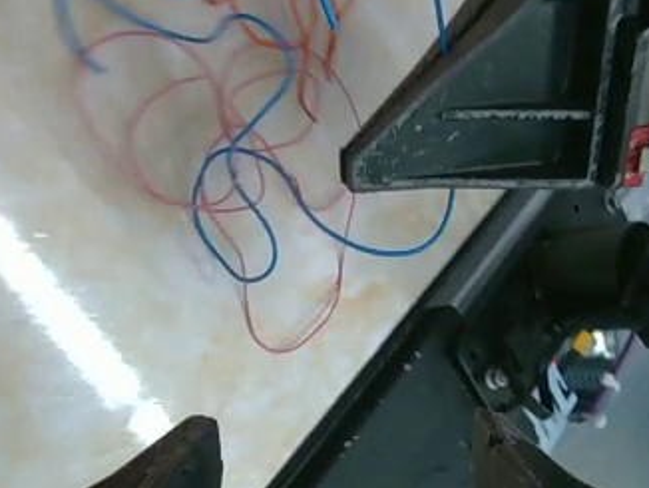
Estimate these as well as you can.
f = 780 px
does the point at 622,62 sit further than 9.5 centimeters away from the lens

yes

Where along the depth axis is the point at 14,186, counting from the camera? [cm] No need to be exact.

28 centimeters

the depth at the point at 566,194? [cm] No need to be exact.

50 centimeters

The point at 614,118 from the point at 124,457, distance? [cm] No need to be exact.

21 centimeters

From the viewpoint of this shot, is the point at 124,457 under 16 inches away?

yes

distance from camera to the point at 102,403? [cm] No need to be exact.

29 centimeters

